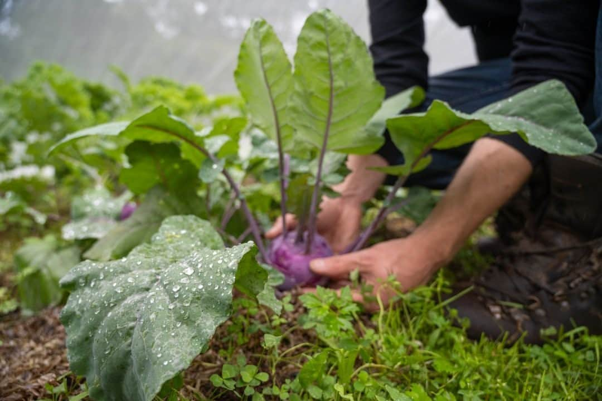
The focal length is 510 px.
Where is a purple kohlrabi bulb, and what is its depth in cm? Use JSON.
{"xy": [297, 259], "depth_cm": 63.0}
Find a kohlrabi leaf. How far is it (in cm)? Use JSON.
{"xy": [503, 116], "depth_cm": 54.1}
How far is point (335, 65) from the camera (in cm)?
54.3
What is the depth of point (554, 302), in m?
0.65
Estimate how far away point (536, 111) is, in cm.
53.4
